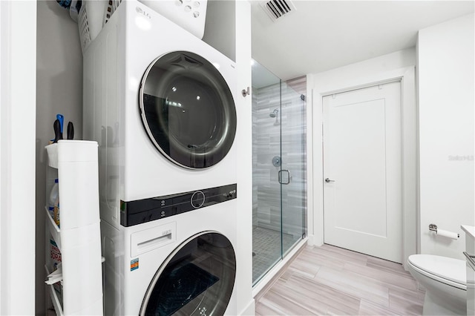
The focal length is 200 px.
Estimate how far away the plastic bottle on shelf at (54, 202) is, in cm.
90.7
